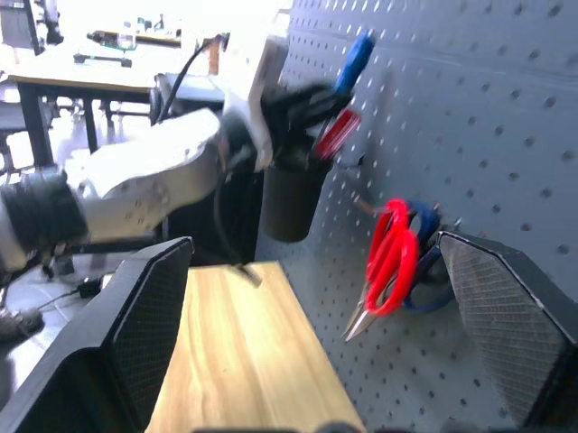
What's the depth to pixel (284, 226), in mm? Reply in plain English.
Pixel (284, 226) lies at roughly 403 millimetres from the camera.
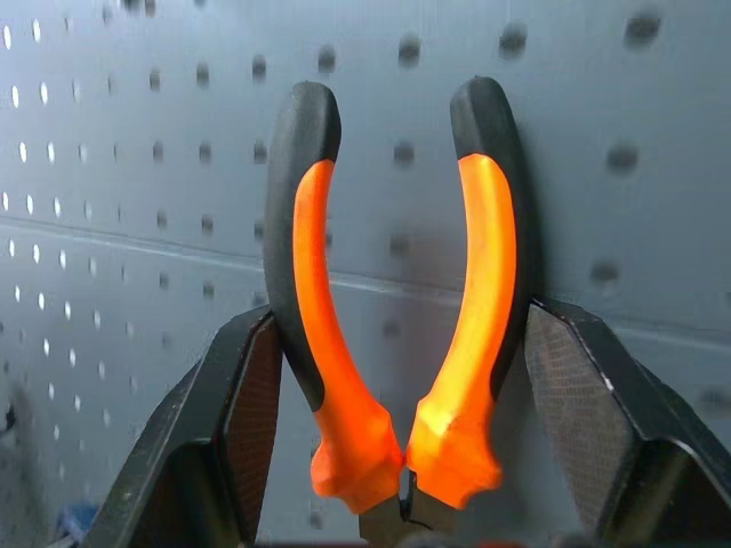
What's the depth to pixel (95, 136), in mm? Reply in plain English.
Pixel (95, 136) lies at roughly 180 millimetres from the camera.
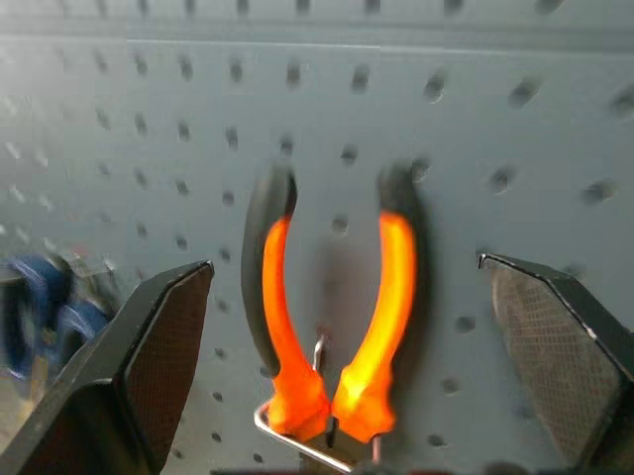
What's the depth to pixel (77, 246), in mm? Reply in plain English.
Pixel (77, 246) lies at roughly 205 millimetres from the camera.
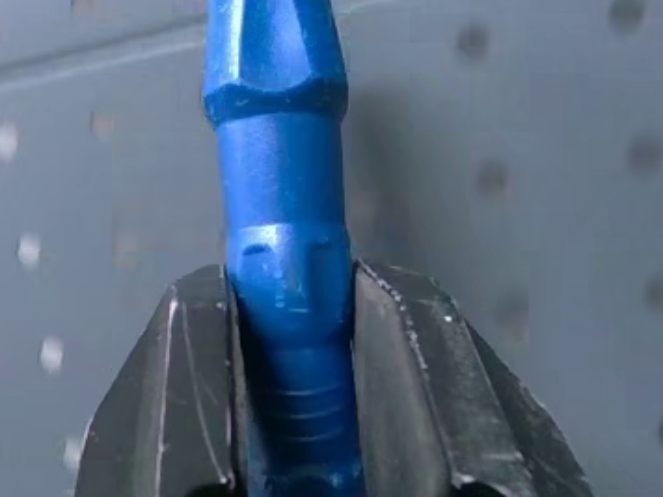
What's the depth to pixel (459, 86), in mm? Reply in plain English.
Pixel (459, 86) lies at roughly 136 millimetres from the camera.
